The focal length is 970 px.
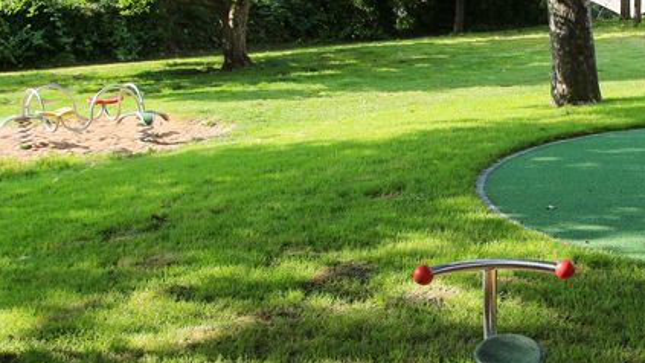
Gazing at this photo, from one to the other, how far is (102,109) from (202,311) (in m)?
8.43

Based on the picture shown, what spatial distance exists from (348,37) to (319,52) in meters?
4.47

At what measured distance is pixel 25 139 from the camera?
11.8 m

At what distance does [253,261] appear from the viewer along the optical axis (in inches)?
228

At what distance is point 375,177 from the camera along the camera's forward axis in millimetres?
7780

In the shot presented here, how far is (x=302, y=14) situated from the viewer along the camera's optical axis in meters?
28.1

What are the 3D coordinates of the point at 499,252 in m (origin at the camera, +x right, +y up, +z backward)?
(1.00, -0.40, -5.47)

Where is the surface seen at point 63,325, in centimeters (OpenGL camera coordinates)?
(-124, -70, -501)

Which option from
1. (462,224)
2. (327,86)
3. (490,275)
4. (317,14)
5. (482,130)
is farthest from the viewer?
(317,14)

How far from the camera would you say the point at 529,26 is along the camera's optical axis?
102ft

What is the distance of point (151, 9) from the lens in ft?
82.1

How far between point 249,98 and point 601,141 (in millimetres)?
7675

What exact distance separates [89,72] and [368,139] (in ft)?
43.9

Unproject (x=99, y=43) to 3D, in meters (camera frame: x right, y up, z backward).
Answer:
(-5.39, 3.42, -25.00)

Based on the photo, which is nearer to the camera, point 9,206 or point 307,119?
point 9,206

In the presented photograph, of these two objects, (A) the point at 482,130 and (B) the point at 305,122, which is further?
(B) the point at 305,122

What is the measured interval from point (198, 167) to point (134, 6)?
11777 millimetres

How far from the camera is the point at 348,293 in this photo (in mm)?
5123

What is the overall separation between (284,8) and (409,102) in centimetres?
1425

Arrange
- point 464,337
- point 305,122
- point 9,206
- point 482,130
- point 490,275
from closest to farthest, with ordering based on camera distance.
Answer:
point 490,275 < point 464,337 < point 9,206 < point 482,130 < point 305,122

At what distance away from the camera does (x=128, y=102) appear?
50.7 feet

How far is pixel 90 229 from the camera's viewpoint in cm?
697

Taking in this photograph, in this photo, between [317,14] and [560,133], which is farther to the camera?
[317,14]
